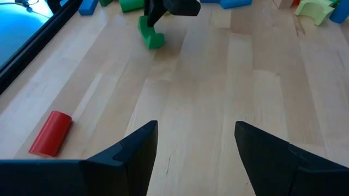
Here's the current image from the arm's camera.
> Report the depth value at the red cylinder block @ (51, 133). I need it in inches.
9.2 inches
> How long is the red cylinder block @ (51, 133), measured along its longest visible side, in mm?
60 millimeters
